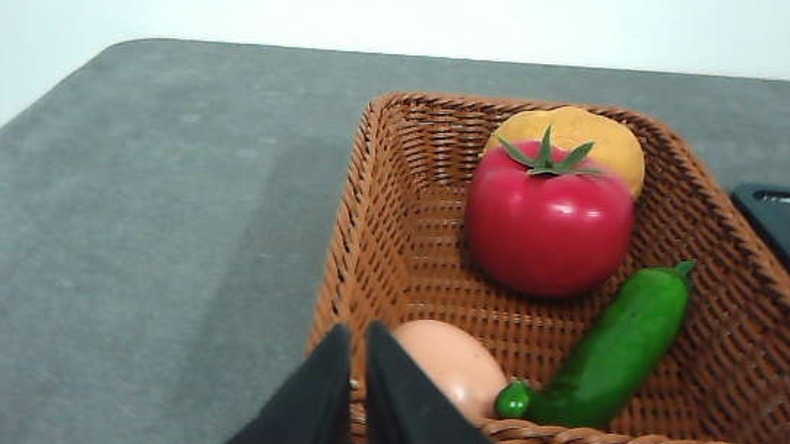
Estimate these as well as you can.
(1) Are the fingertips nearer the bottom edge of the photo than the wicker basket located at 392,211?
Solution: Yes.
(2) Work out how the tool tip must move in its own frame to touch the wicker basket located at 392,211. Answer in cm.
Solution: Right: 1.7 cm, down: 7.1 cm, forward: 23.2 cm.
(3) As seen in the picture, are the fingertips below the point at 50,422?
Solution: No.
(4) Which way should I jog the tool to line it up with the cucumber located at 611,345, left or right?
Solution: Right.
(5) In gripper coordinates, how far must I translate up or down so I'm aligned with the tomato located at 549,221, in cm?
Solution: Down: 5.3 cm.
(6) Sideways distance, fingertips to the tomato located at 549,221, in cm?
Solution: Right: 8.7 cm.
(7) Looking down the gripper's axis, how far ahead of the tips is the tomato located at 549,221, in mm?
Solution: Approx. 176 mm.
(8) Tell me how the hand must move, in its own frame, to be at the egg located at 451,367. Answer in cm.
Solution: Right: 3.3 cm, down: 7.8 cm, forward: 10.0 cm.
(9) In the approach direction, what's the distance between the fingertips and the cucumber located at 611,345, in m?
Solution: Approx. 0.130 m.
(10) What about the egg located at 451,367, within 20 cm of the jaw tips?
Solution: Yes.
